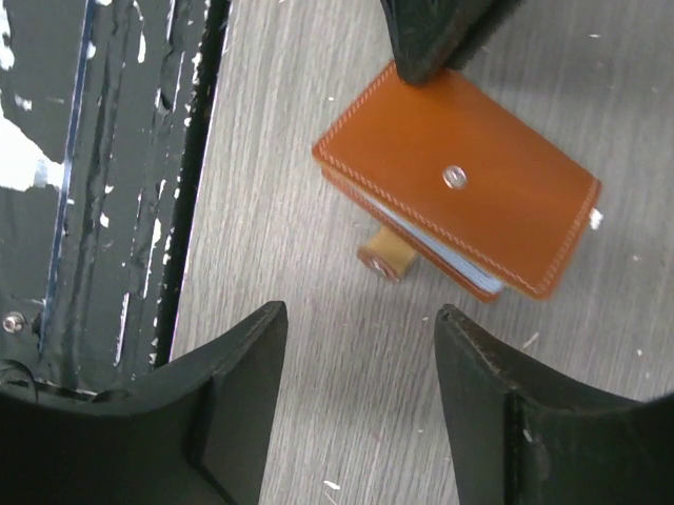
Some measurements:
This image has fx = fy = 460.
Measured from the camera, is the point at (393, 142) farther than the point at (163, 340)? no
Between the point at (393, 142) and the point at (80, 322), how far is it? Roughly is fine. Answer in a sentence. The point at (80, 322) and the point at (393, 142) sit about 189 mm from each other.
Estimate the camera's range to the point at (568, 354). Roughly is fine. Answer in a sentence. The camera is separated from the point at (568, 354) by 210 mm.
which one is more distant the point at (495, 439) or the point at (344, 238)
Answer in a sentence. As for the point at (495, 439) and the point at (344, 238), the farther away is the point at (344, 238).
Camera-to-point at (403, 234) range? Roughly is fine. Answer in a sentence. The image puts the point at (403, 234) at a depth of 196 mm.
